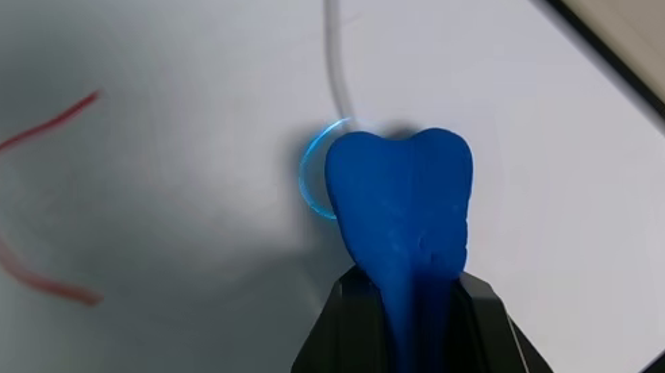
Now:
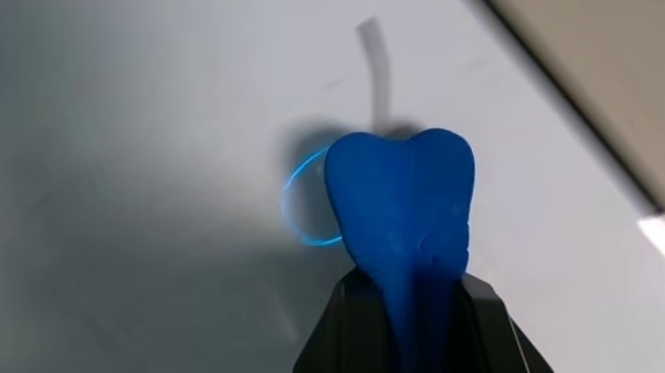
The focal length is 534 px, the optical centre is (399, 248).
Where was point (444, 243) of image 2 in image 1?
moved
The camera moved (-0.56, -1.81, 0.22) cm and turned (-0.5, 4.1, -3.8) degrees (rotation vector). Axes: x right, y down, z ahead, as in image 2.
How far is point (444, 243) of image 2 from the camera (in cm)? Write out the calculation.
Same point in image 1: it moved, so can't triangulate
Estimated depth ~ 12.1 cm
